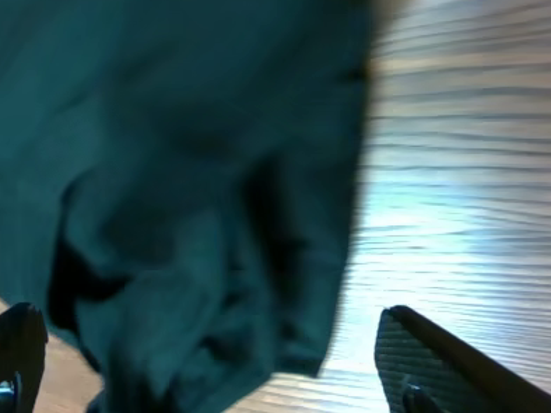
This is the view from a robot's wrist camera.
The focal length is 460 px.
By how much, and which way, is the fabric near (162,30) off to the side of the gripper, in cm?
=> 2.1 cm to the left to line up with the fabric near (162,30).
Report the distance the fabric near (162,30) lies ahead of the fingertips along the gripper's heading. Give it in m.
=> 0.127 m or so.
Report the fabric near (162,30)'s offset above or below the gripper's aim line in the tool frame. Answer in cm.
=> In gripper coordinates, the vertical correction needed to align with the fabric near (162,30) is 4.2 cm up.
